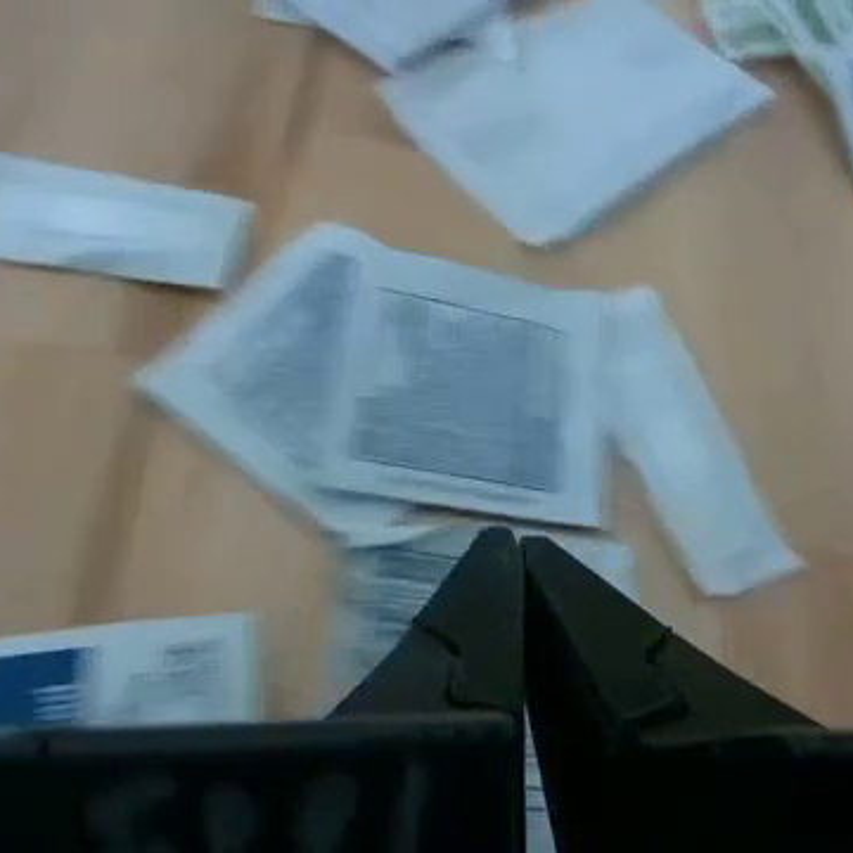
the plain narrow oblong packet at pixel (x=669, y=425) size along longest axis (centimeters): 6
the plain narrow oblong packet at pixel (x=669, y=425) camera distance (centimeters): 14
